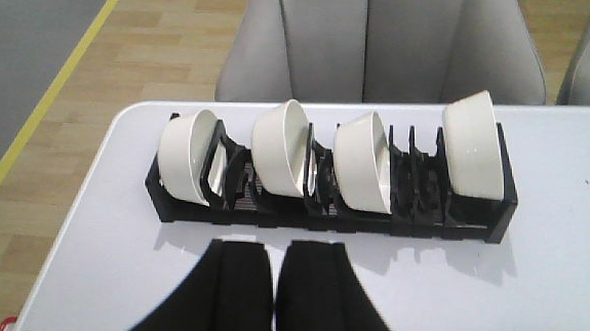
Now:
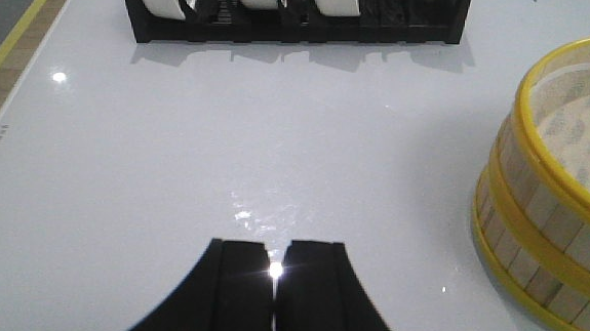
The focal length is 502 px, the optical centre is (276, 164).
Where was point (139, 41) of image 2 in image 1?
[163, 221]
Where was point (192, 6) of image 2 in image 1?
[216, 188]
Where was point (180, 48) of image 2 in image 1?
[204, 231]
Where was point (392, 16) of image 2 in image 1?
[427, 210]
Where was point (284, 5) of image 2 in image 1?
[310, 191]
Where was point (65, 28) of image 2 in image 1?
[92, 196]
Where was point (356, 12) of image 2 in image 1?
[386, 210]
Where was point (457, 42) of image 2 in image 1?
[498, 241]
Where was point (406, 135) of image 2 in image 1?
out of view
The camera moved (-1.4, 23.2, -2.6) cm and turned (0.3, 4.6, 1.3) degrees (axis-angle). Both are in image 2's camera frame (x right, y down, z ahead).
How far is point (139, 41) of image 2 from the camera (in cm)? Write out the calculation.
In image 1: (163, 221)
Lens distortion: small
Without the rotation = (163, 221) rotated by (-0.3, -4.6, -1.3) degrees = (121, 228)
Shift in y = 228 − 41 = 187 px
Pixels from centre = 228 − 164 = 64 px
Depth = (focal length × move down − pixels from centre × move ahead) / shift = (502 × 23.2 − 64 × (-2.6)) / 187 = (11646.4 − (-166.4)) / 187 = 11812.8 / 187 = 63.2 cm
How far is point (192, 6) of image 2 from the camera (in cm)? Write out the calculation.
In image 1: (216, 188)
Lens distortion: small
Without the rotation = (216, 188) rotated by (-0.3, -4.6, -1.3) degrees = (175, 193)
Shift in y = 193 − 6 = 187 px
Pixels from centre = 193 − 164 = 29 px
Depth = (focal length × move down − pixels from centre × move ahead) / shift = (502 × 23.2 − 29 × (-2.6)) / 187 = (11646.4 − (-75.4)) / 187 = 11721.8 / 187 = 62.7 cm
